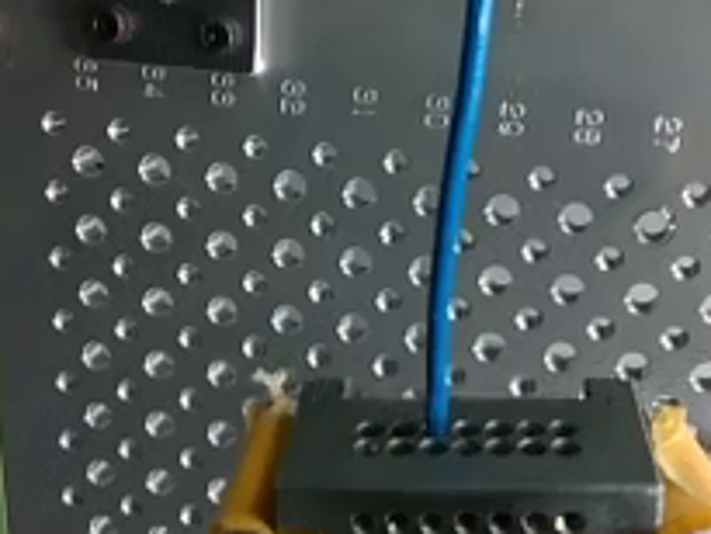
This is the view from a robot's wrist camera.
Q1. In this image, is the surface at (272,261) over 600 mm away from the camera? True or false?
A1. false

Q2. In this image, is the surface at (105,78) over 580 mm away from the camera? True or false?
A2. false

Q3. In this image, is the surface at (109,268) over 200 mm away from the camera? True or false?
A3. true

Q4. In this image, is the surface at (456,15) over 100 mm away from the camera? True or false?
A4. true

